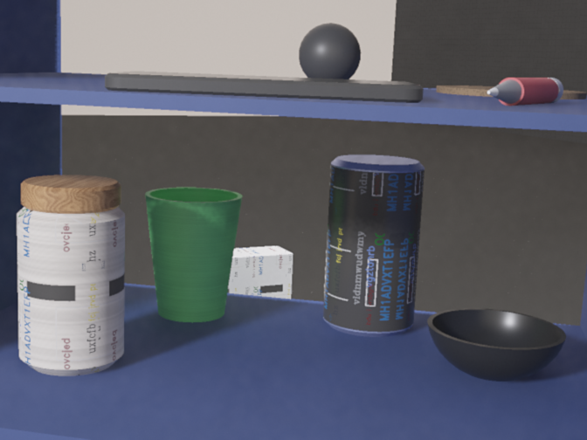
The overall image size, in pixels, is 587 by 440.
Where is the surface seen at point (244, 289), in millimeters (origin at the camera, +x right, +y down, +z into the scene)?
(-48, 67, 843)

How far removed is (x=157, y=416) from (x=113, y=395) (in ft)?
0.131

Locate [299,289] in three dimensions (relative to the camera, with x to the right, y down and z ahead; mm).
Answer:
(9, 113, 1420)

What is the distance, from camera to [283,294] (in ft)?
2.830

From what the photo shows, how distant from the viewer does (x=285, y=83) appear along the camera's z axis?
40.8 centimetres

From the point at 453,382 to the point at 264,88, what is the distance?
0.233 m

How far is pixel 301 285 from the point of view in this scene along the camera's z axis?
1448 mm

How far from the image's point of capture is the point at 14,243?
64.8 cm

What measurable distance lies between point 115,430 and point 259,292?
1.353 feet

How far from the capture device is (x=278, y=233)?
73.29 inches

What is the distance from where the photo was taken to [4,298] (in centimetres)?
64.0

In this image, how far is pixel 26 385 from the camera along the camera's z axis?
0.498m

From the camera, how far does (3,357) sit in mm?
540

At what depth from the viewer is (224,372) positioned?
21.00 inches

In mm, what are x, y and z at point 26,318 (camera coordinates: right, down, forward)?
(-157, 58, 510)

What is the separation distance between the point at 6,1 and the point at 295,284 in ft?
2.968
